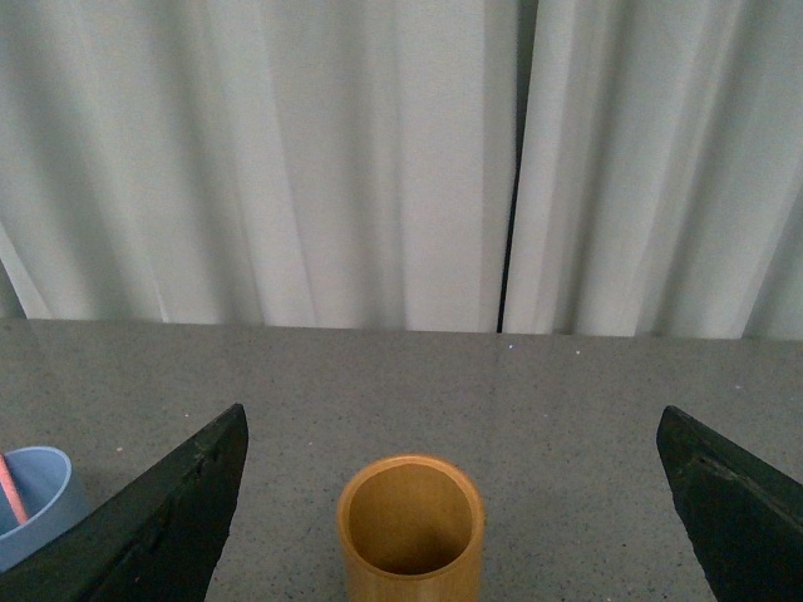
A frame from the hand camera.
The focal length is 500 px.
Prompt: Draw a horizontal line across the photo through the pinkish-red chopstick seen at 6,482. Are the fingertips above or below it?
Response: above

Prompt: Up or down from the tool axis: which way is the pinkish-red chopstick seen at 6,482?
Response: down

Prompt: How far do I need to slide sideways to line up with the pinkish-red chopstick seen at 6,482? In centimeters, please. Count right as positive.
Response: -27.4

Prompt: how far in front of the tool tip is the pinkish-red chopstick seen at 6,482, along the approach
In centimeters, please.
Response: 15.2

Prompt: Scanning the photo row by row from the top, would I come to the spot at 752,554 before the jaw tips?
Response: no

